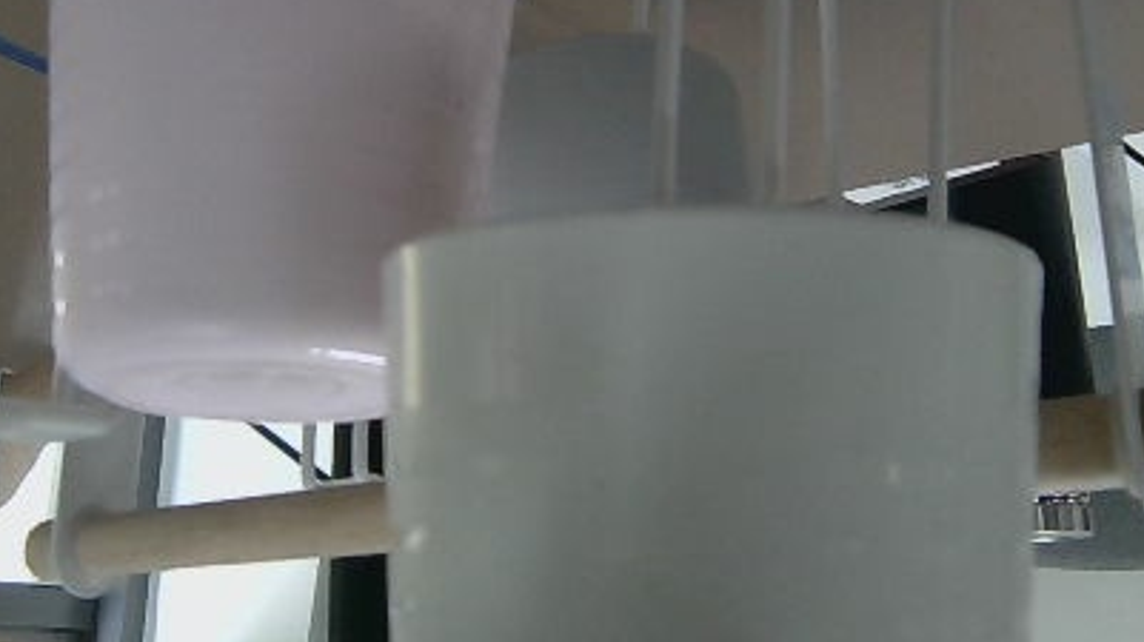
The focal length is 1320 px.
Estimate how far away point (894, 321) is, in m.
0.111
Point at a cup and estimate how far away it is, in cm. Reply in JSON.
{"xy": [711, 452], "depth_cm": 10.7}
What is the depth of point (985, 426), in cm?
11.7
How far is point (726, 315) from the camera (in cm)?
10.8
